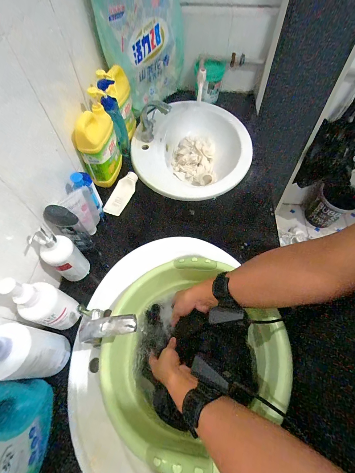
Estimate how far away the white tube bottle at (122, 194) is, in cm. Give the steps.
Edge pixels: (134, 172), (110, 214)
Real size ≈ 15.7 cm
Apparent size = √((134 − 110)² + (214 − 172)²) = 48 px
Focal length ≈ 220 px
Depth = focal length × real size ÷ apparent size = 220 × 15.7 ÷ 48 = 72.0 cm
